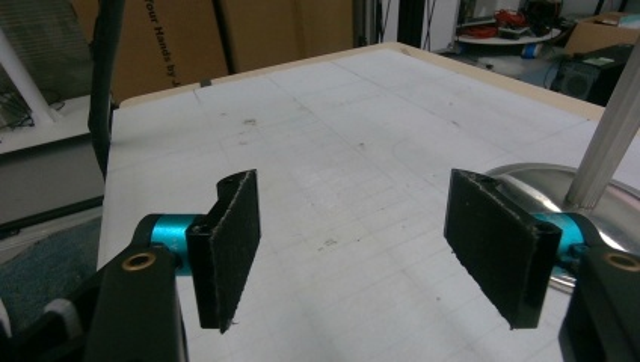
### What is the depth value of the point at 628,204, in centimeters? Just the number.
23.7

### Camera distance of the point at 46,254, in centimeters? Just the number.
36.2

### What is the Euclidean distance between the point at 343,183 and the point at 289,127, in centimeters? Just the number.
13.8

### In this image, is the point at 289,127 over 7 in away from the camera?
yes

